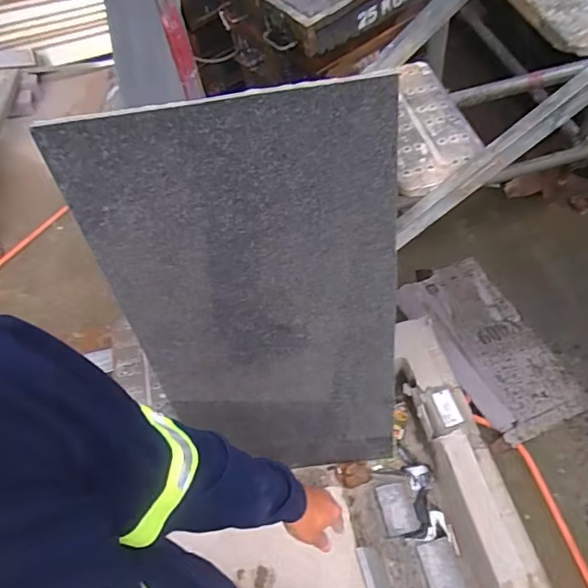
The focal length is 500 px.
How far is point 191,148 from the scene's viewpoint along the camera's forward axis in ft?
2.830

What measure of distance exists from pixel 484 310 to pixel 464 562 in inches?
34.13

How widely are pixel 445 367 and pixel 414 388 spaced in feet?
0.383

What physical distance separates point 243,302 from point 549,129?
26.89 inches

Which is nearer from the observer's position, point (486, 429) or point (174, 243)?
point (174, 243)

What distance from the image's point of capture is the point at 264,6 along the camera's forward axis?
1392 mm

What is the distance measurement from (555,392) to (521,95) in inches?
37.46

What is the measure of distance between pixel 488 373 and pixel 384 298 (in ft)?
2.668

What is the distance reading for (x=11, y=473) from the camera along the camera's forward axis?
0.769ft

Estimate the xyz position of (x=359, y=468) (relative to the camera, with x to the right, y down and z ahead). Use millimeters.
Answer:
(209, 557, 1611)

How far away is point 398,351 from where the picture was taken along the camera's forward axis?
160.9cm

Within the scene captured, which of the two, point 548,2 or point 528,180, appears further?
point 528,180

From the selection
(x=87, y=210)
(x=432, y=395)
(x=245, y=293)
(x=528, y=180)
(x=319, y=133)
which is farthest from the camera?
(x=528, y=180)

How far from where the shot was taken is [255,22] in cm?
143.6

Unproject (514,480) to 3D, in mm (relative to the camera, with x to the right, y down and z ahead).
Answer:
(675, 571, 1541)

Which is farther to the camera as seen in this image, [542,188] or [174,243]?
[542,188]

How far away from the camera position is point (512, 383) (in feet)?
5.571

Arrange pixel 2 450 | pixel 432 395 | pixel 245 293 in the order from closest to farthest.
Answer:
pixel 2 450, pixel 245 293, pixel 432 395

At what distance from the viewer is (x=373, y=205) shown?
0.957m

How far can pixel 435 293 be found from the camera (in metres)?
1.929

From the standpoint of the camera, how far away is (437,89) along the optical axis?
3.800ft

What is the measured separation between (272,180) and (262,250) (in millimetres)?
162

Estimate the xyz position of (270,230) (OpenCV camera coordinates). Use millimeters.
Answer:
(-46, -124, 986)
